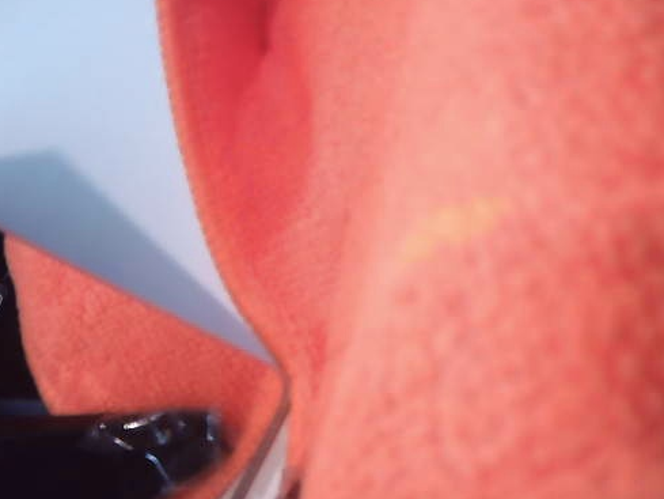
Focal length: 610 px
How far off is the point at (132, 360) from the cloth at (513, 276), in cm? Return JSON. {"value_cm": 10.1}
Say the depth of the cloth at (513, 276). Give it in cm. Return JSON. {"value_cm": 8.3}
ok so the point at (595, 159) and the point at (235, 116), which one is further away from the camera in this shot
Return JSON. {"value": "point at (235, 116)"}
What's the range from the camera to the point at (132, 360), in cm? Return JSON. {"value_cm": 15.0}
